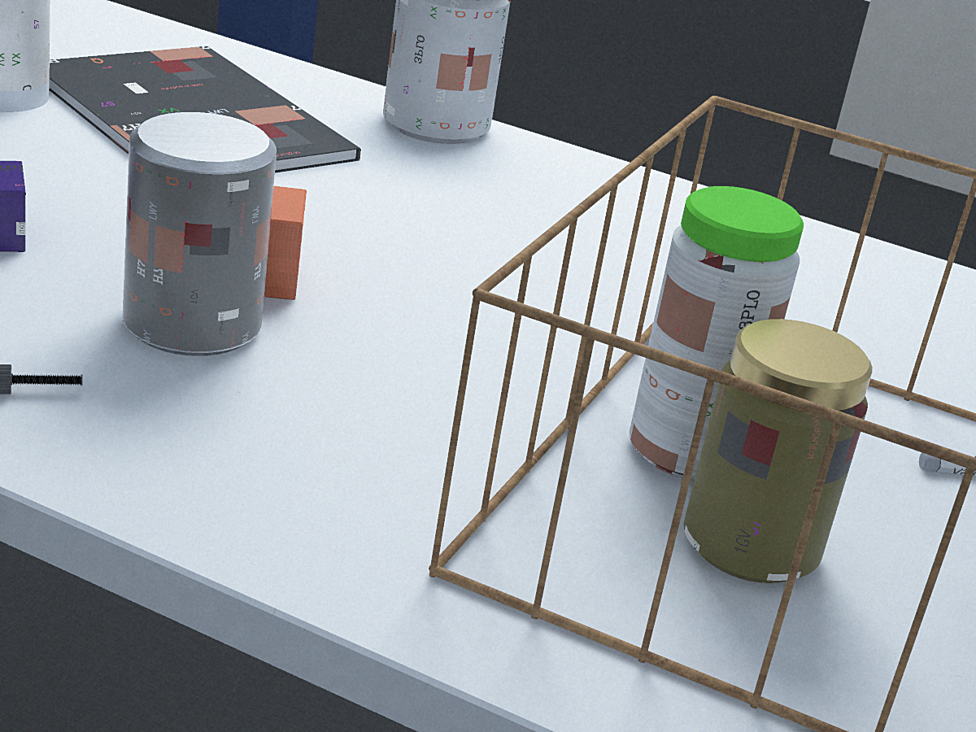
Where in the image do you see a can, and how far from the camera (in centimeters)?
[197,232], 79.1 centimeters

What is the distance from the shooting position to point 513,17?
177.24 inches

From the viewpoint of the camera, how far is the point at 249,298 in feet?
2.718

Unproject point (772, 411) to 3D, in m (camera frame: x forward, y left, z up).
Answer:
(0.681, -0.122, -0.020)

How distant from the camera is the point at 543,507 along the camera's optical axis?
2.474ft

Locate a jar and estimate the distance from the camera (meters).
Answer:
(708, 306), 0.745 meters

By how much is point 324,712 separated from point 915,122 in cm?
243.0

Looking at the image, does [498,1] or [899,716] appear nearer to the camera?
[899,716]

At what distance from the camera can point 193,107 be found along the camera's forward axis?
1.112 m

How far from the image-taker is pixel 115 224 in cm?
95.3

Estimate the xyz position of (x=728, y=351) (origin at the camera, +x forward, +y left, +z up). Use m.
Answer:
(0.754, -0.114, 0.007)

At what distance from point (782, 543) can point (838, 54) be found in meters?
4.165

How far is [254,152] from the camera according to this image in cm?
79.7

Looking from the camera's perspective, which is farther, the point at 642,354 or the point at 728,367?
the point at 728,367

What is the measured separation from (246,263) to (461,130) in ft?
1.191

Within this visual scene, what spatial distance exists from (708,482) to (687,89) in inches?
140.20

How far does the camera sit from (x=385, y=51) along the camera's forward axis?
406.9 cm

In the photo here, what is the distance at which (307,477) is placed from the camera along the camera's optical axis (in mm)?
747

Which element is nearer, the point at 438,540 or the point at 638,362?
the point at 438,540
